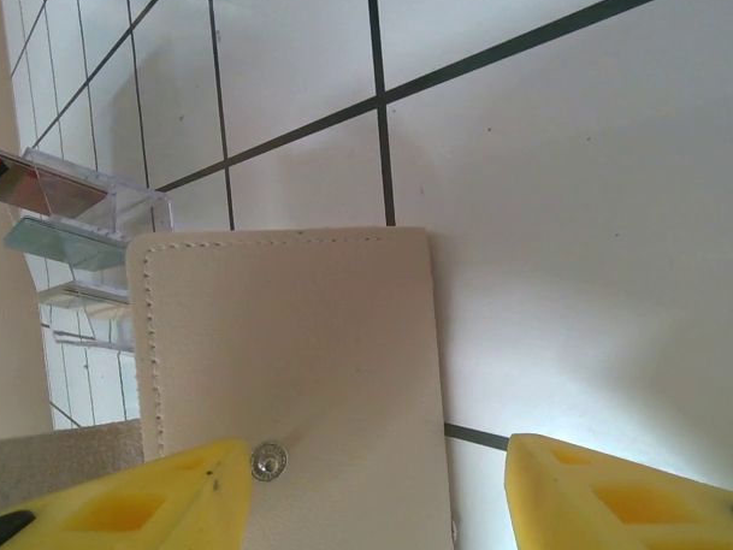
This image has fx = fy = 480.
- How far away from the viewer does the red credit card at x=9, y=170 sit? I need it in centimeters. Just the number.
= 23.6
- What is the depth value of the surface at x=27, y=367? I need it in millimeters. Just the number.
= 615
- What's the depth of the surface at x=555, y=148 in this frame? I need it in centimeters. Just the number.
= 10.9
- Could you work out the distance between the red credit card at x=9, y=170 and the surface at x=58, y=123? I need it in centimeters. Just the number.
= 23.9
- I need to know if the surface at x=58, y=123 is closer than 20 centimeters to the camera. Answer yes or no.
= No.
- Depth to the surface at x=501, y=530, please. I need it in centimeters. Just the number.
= 12.6
